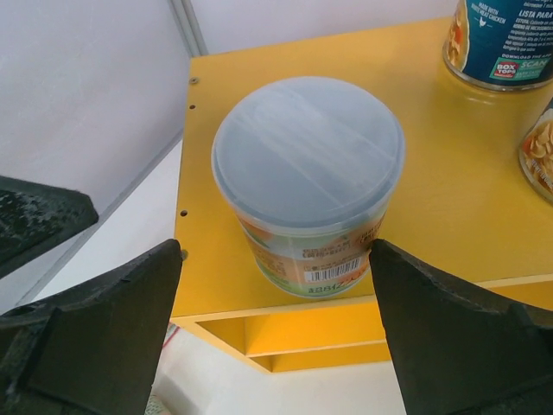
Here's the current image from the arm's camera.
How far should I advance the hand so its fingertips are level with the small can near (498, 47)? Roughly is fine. 6 in.
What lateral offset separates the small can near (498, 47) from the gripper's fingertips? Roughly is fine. Right: 6 in.
